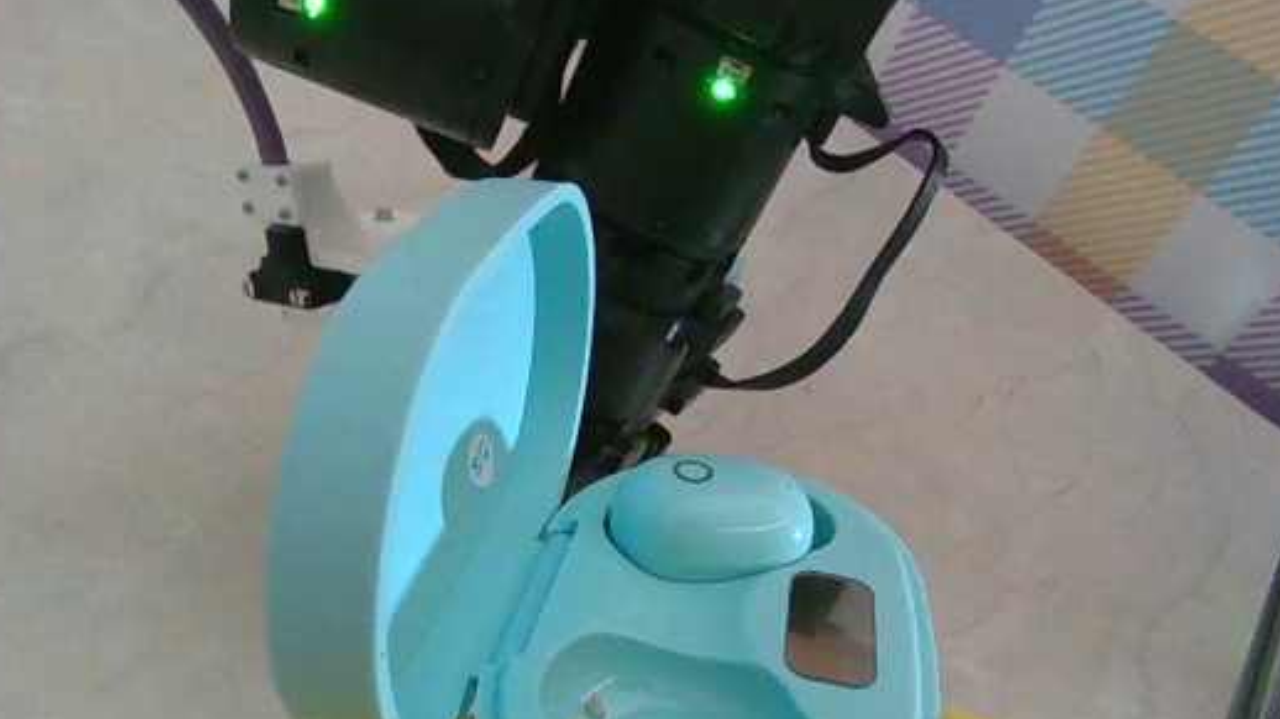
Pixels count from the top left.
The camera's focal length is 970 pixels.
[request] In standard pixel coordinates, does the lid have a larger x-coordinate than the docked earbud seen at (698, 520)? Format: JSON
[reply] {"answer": "no"}
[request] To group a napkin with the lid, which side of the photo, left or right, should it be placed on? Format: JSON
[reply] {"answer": "left"}
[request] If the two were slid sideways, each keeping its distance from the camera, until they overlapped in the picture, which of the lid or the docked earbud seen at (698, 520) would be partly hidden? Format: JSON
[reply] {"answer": "the docked earbud"}
